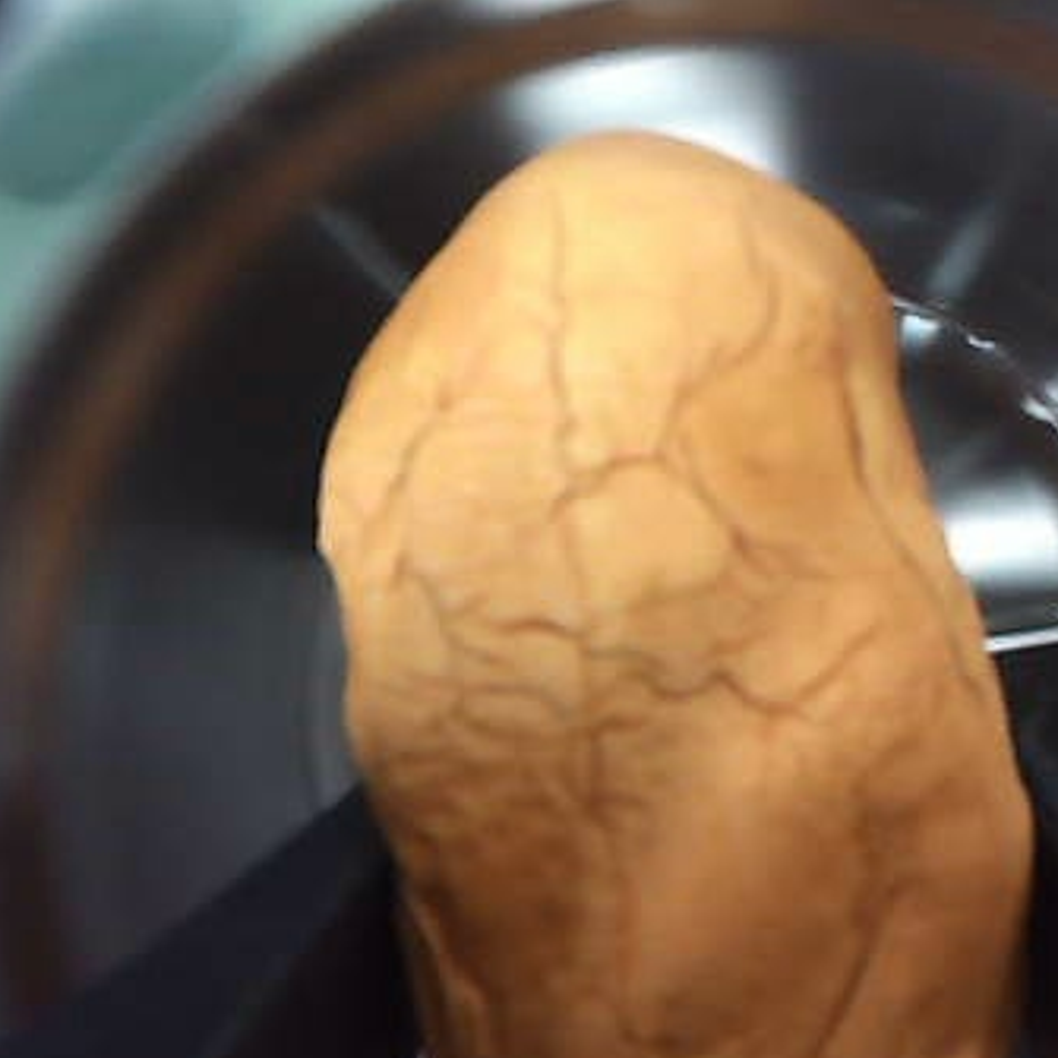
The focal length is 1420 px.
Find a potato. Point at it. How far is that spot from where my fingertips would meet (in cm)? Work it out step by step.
Where the fingertips would meet: at (728, 785), depth ≈ 12.3 cm
Potato: at (680, 731), depth ≈ 9.2 cm
Forward = object depth - fingertip depth = 9.2 - 12.3 = -3.1 cm
Right of the fingertips ≈ -0.3 cm
Down from the fingertips ≈ -1.1 cm
Distance = √(forward² + right² + down²) = √((-3.1)² + (-0.3)² + (-1.1)²) = 3.3 cm
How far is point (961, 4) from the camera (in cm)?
14.4
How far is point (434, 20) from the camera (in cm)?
14.0
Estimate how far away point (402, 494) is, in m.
0.099
